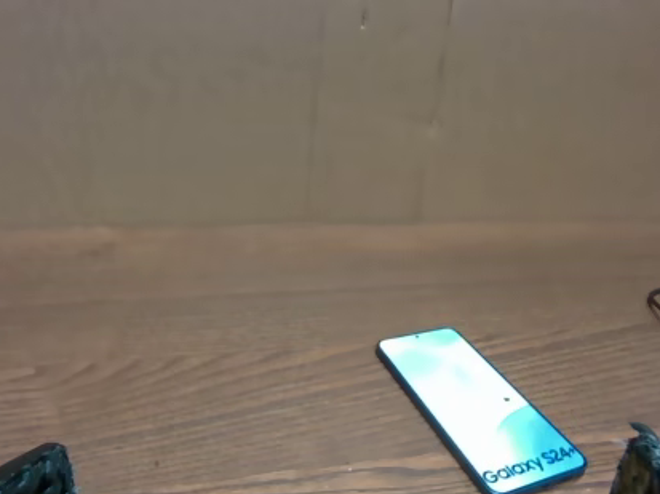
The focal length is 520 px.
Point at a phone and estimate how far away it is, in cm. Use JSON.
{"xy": [516, 456], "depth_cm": 32.2}
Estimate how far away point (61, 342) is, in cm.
39.3
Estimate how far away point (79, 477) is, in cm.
8.7
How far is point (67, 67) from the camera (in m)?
0.506
